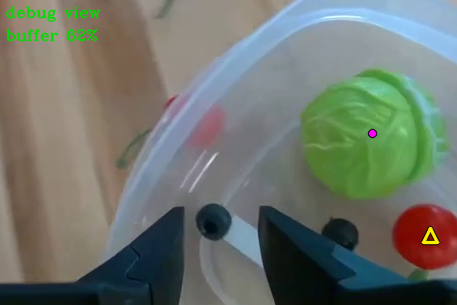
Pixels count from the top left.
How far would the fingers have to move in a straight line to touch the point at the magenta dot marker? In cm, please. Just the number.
6.5

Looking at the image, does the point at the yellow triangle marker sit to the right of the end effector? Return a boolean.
true

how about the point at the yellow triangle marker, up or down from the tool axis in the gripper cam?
down

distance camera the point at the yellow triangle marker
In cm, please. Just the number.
12.6

